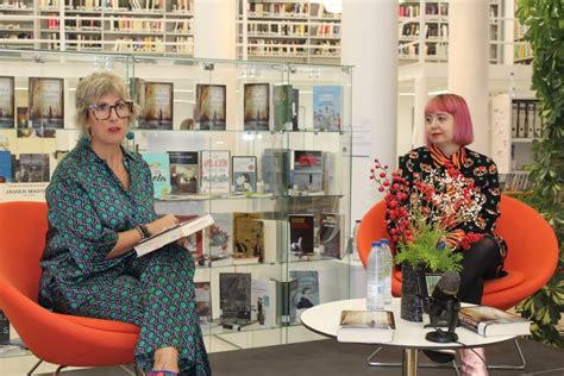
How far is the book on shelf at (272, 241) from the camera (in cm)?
438.7
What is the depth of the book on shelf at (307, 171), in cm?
443.8
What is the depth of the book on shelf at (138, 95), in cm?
396.3
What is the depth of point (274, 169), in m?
4.375
